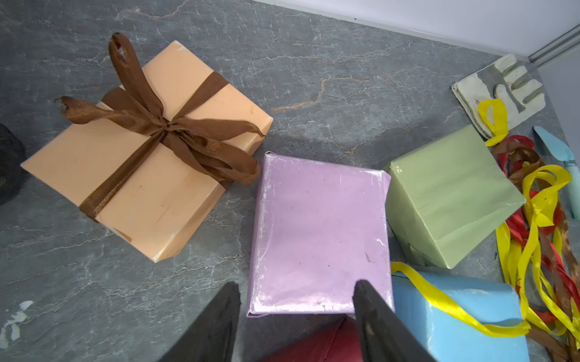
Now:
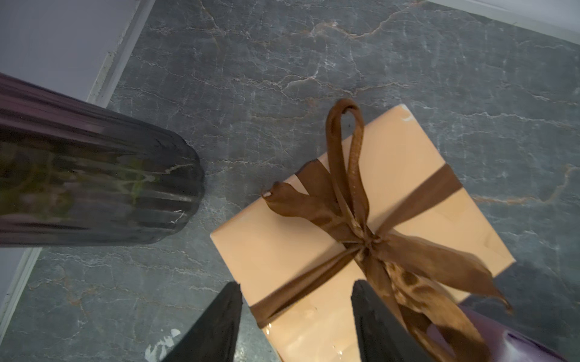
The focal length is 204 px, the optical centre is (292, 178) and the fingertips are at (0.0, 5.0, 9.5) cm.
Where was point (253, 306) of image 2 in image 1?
[81, 204]
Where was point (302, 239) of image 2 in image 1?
[117, 142]
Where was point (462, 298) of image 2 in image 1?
[246, 147]
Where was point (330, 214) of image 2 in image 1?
[131, 117]
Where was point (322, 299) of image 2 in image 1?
[143, 177]
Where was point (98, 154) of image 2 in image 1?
out of view
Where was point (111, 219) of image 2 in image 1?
out of view
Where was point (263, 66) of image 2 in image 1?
[73, 47]
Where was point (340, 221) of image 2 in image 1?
[145, 122]
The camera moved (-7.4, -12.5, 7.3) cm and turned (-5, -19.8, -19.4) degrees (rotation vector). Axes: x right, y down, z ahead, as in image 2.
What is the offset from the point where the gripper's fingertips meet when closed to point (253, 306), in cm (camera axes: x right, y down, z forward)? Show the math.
In image 1: (81, 204)
Lens distortion: small
Corrected for the turn = (81, 204) rotated by (5, 19.8, 19.4) degrees = (195, 137)
Disparity in y = 137 - 306 = -169 px
Pixels from centre = 137 - 178 = -41 px
Depth = (focal length · move down - pixels from centre · move ahead) / disparity = (204 · (-12.5) - (-41) · 7.3) / (-169) = (-2550 - (-299.3)) / (-169) = -2250.7 / (-169) = 13.3 cm
Right of the camera ≈ -2.6 cm
Down from the camera ≈ 7.8 cm
Offset = (right, down, depth) - fingertips = (-2.6, 7.8, 13.3) - (0.0, 5.0, 9.5) = (-2.6, 2.8, 3.8) cm
Between the fingers? no
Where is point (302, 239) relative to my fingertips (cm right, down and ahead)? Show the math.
In image 1: (117, 142)
Lens distortion: small
Corrected for the turn = (117, 142) rotated by (5, 19.8, 19.4) degrees = (230, 95)
Disparity in y = 95 - 239 = -144 px
Pixels from centre = 95 - 178 = -83 px
Depth = (focal length · move down - pixels from centre · move ahead) / disparity = (204 · (-12.5) - (-83) · 7.3) / (-144) = (-2550 - (-605.9)) / (-144) = -1944.1 / (-144) = 13.5 cm
Right of the camera ≈ 0.6 cm
Down from the camera ≈ 3.8 cm
Offset = (right, down, depth) - fingertips = (0.6, 3.8, 13.5) - (0.0, 5.0, 9.5) = (0.6, -1.2, 4.0) cm
Between the fingers? no
